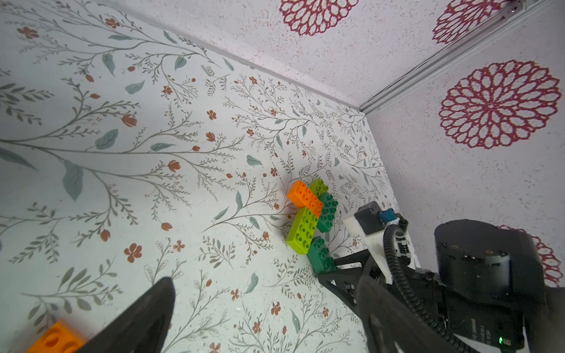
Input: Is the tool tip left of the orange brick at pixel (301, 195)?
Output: Yep.
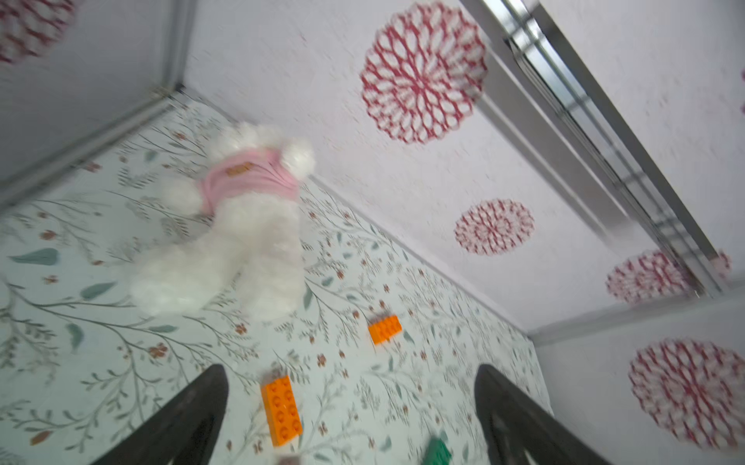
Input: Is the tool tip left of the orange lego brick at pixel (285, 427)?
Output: Nope.
